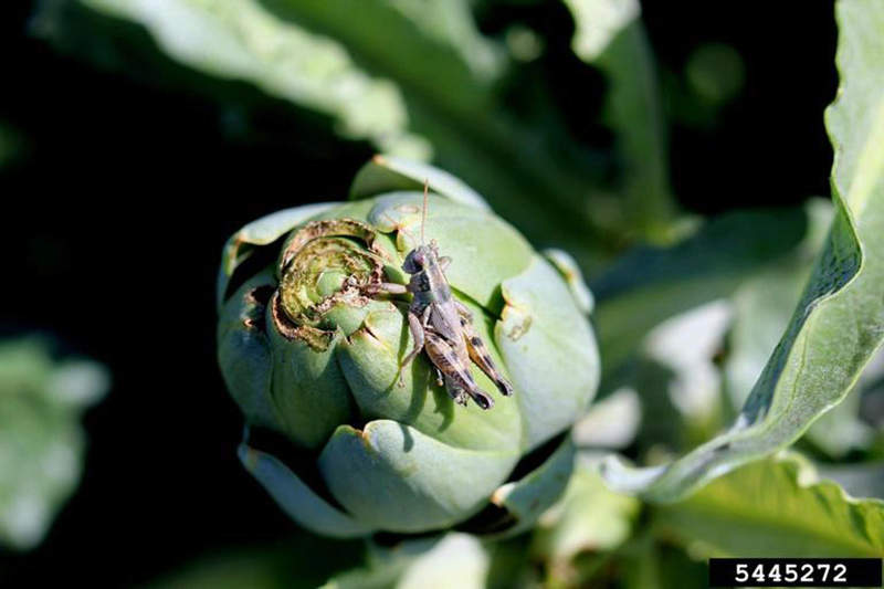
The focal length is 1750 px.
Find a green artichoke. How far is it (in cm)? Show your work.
Pixel: (360, 349)
Edges: (228, 243), (566, 475)
Span in the image = sqrt((566 - 228)^2 + (475 - 243)^2) = 410 px
Actual span ≈ 8.2 cm
Distance = focal length * actual span / span in the image = 1750 * 8.2 / 410 = 35.0 cm
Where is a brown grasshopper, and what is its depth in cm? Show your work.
Pixel: (442, 326)
Edges: (424, 182), (482, 408)
Span in the image = sqrt((482 - 424)^2 + (408 - 182)^2) = 233 px
Actual span ≈ 4.4 cm
Distance = focal length * actual span / span in the image = 1750 * 4.4 / 233 = 33.0 cm
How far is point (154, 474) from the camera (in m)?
0.489
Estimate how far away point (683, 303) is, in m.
0.417
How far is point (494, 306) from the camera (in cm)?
34.9
